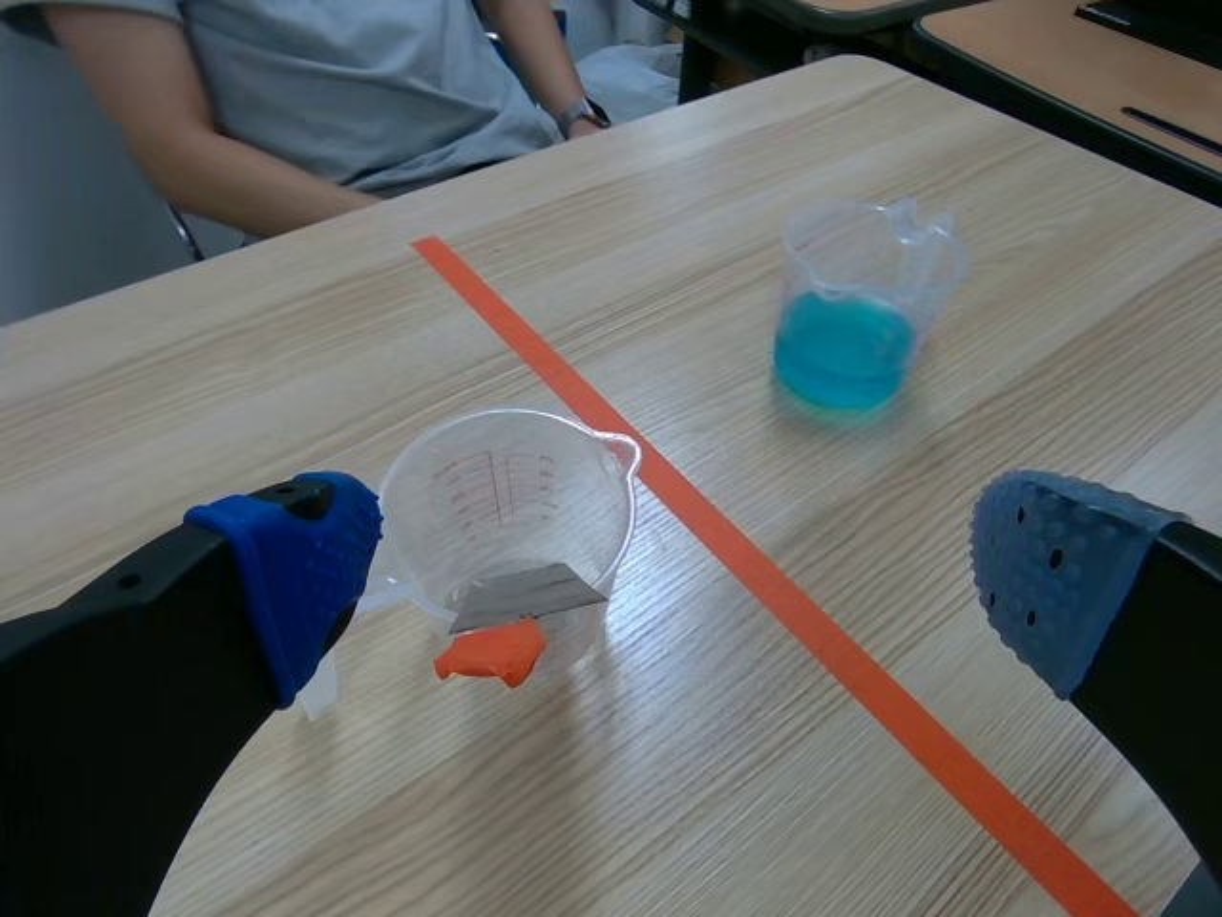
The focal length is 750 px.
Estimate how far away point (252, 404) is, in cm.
41.9
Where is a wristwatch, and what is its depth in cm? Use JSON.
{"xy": [583, 109], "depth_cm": 94.9}
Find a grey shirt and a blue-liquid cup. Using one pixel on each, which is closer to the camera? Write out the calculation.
Grey shirt: at (388, 96), depth ≈ 75.9 cm
Blue-liquid cup: at (871, 272), depth ≈ 43.6 cm
Depths: 43.6 < 75.9
Closer to the camera: blue-liquid cup
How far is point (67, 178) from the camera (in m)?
0.798
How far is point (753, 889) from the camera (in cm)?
26.9
